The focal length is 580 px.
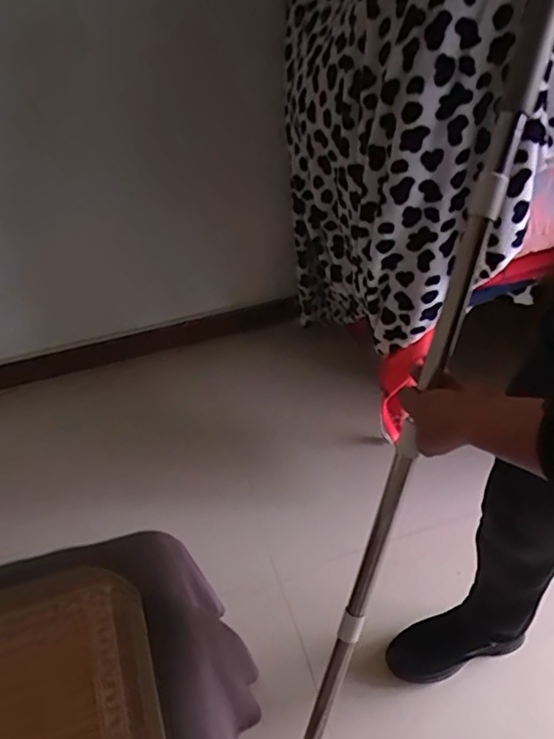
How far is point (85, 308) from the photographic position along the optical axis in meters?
1.434

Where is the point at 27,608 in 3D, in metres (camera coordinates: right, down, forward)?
(-0.260, 0.252, 0.600)

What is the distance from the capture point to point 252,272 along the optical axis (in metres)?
1.621

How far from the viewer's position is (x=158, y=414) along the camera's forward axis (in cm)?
177.5

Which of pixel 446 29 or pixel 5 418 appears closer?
pixel 446 29

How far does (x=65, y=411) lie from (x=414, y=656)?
47.02 inches

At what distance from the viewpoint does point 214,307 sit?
1.634 m

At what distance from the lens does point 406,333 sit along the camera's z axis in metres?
0.982

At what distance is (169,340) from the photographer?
1632 mm

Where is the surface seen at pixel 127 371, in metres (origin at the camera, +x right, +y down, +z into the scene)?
(-0.416, 0.014, 1.662)

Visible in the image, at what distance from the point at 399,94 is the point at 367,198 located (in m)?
0.153

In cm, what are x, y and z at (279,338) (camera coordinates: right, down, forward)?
(1.0, -7.8, 161.1)

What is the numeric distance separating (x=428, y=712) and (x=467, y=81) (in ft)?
3.139

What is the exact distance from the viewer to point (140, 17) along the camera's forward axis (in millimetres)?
758

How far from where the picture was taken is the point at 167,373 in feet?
5.562

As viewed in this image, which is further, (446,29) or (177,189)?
(177,189)

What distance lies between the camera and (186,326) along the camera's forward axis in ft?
5.333

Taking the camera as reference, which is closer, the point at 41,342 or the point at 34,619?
the point at 34,619

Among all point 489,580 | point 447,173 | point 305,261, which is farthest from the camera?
point 305,261

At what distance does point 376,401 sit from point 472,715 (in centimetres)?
86.3

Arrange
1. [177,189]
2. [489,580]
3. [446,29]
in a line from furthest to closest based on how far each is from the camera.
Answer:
1. [177,189]
2. [489,580]
3. [446,29]

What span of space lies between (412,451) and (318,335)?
3.236ft

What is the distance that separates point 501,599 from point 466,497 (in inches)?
12.24
